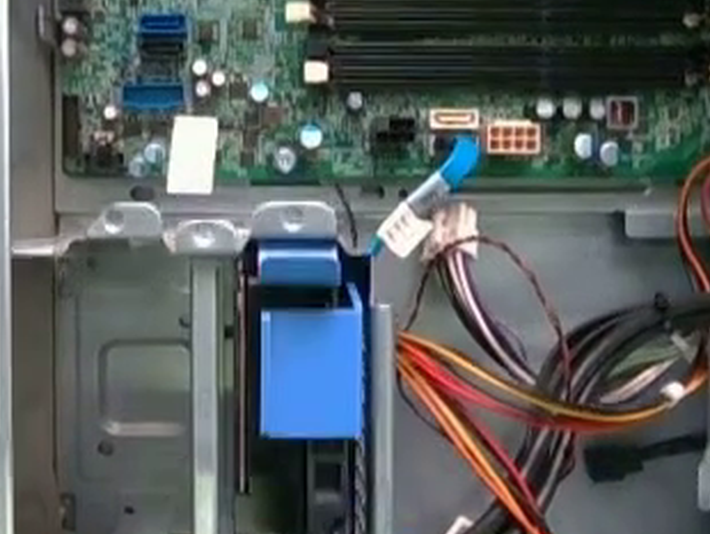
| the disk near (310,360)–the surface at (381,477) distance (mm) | 33 |
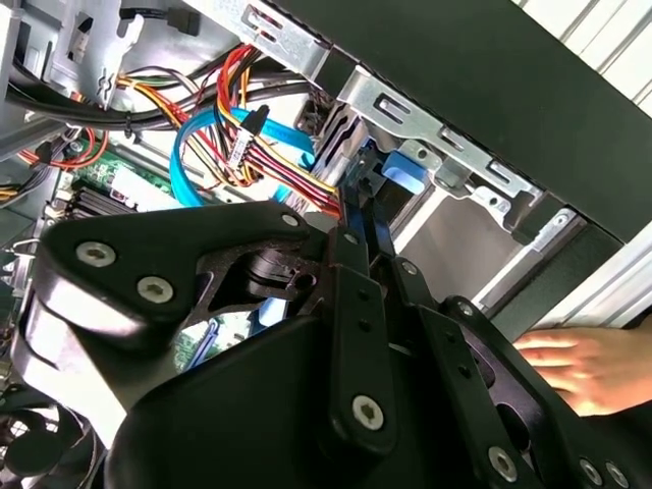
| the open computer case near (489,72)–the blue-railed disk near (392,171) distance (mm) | 45 |
